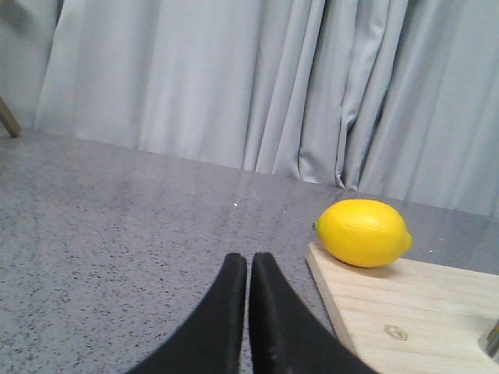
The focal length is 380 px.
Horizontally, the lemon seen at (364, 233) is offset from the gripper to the right.
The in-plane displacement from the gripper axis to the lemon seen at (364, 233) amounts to 11 cm to the right and 11 cm down.
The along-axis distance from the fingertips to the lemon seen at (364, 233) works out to 22 cm.
